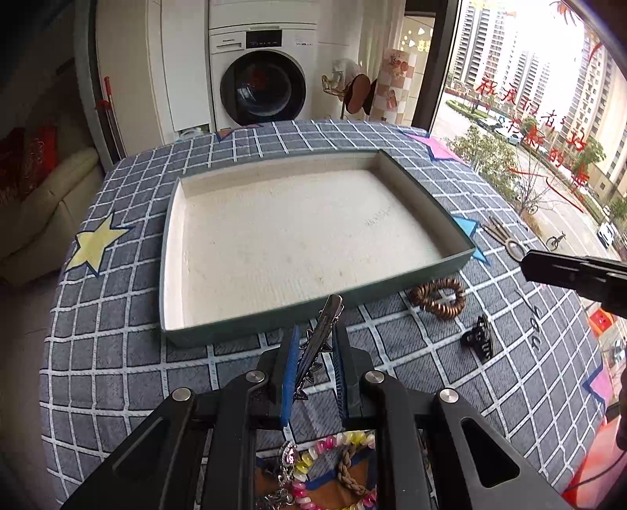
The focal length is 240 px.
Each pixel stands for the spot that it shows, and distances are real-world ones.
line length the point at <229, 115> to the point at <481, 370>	151.9 centimetres
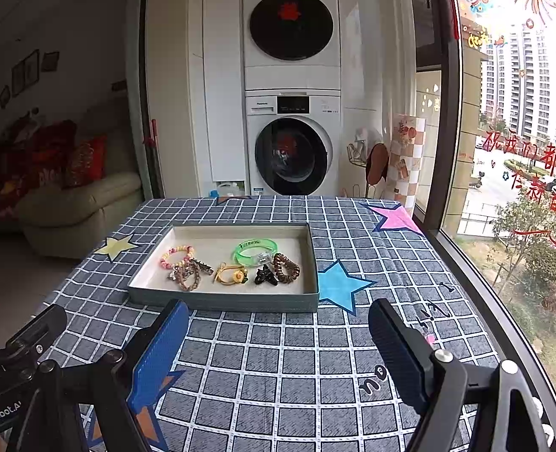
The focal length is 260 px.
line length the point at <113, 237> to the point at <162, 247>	19.7 centimetres
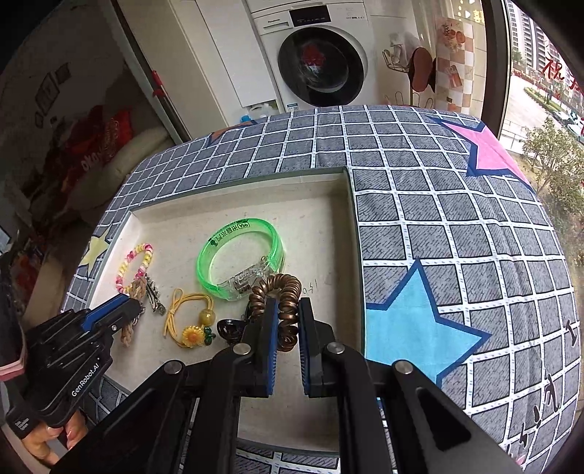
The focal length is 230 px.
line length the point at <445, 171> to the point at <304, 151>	17.9 centimetres
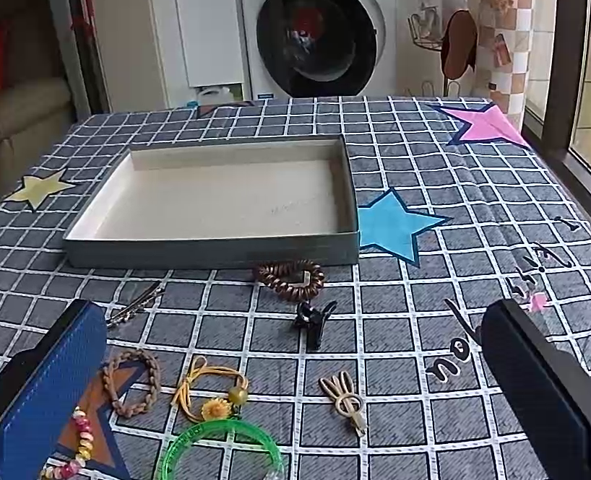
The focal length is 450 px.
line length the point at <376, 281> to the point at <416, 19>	142.2 centimetres
